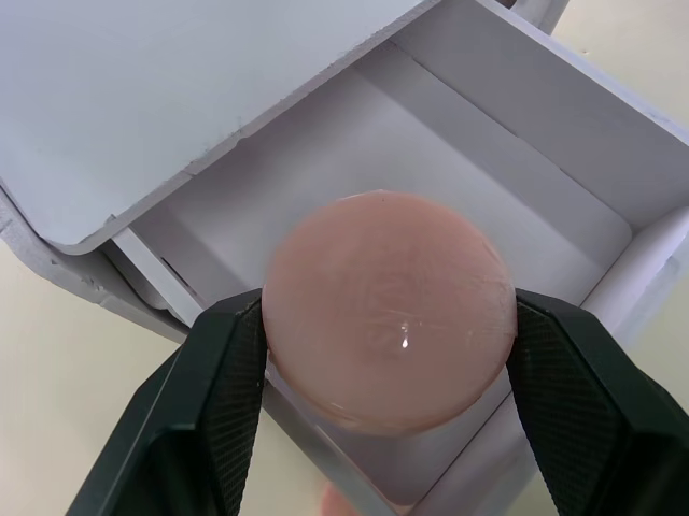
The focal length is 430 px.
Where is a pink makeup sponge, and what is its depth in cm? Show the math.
Location: (388, 306)
Edge pixels: (295, 229), (481, 393)
Span in the image = √((481 − 295)² + (393 − 229)²) = 248 px
Physical span ≈ 5.4 cm
Depth = focal length × physical span ÷ span in the image = 430 × 5.4 ÷ 248 = 9.4 cm
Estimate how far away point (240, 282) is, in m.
0.139
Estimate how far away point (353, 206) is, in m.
0.098
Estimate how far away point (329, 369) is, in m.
0.084
